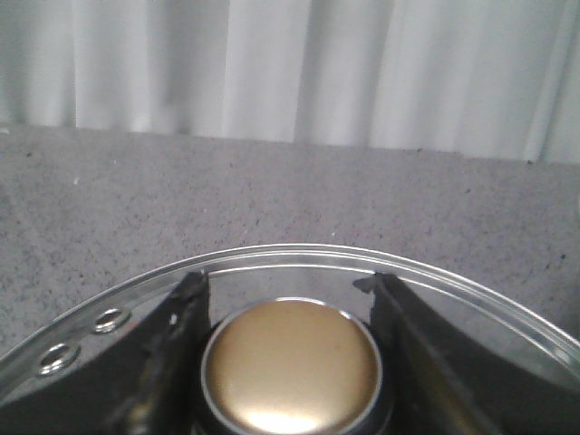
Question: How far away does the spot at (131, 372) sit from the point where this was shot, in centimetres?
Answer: About 7.9 centimetres.

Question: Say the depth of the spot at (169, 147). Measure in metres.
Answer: Maybe 0.527 metres.

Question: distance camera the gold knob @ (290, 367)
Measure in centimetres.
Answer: About 9.3 centimetres from the camera.

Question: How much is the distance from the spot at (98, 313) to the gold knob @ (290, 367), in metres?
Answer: 0.041 metres

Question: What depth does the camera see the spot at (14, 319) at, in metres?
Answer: The depth is 0.280 metres.

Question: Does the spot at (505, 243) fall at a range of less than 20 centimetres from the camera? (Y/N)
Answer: N

